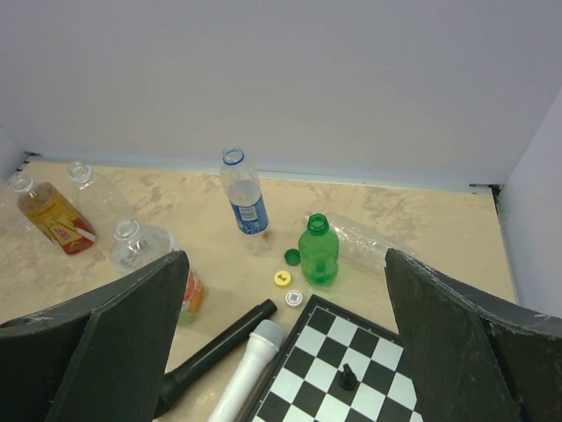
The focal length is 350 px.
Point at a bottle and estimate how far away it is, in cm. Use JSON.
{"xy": [319, 243], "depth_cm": 49.8}
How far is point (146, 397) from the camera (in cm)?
10.7
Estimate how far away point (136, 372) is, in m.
0.100
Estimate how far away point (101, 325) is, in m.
0.082
